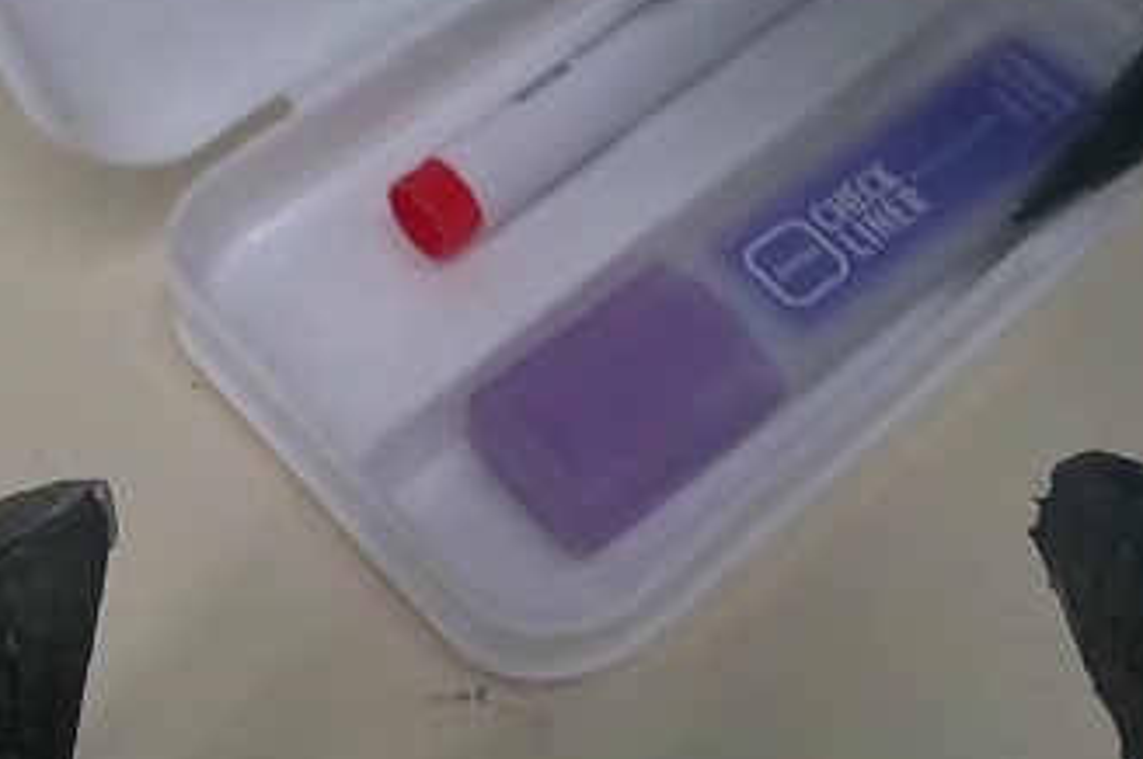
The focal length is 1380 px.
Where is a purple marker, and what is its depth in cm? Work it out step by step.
Location: (660, 377)
Opposite edges: (739, 212), (846, 354)
Size in the image = √((846 − 739)² + (354 − 212)²) = 178 px
Real size ≈ 2.4 cm
Distance from the camera = focal length × real size / size in the image = 1380 × 2.4 / 178 = 18.6 cm
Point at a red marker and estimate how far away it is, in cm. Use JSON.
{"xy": [597, 95], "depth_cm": 21.6}
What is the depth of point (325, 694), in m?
0.175
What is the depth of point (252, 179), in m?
0.211
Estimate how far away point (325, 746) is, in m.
0.171
